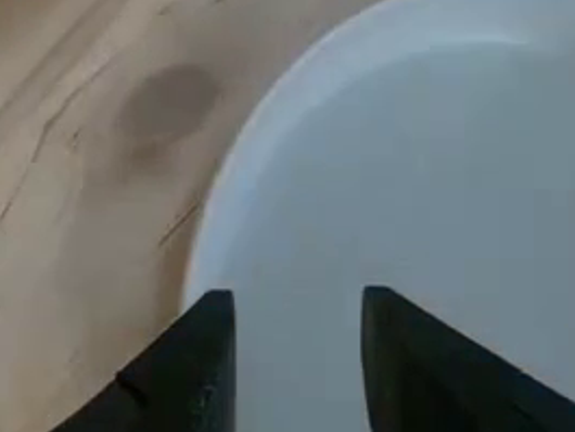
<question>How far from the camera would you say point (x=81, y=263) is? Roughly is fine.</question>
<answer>16 centimetres</answer>
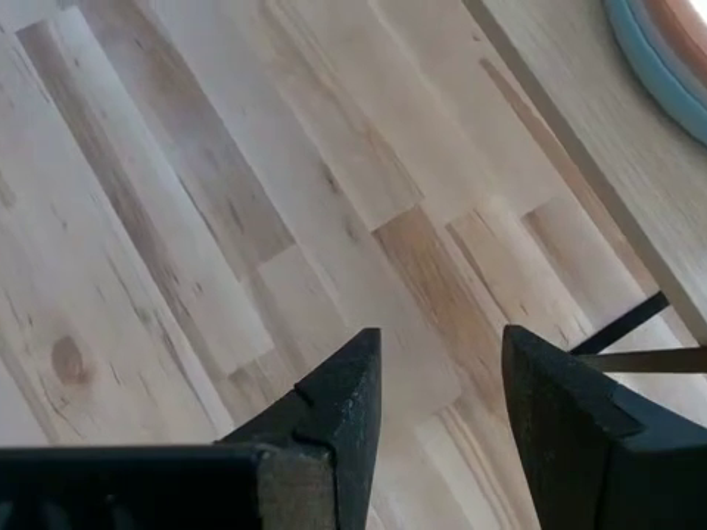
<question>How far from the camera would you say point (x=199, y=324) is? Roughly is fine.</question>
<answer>31 centimetres</answer>
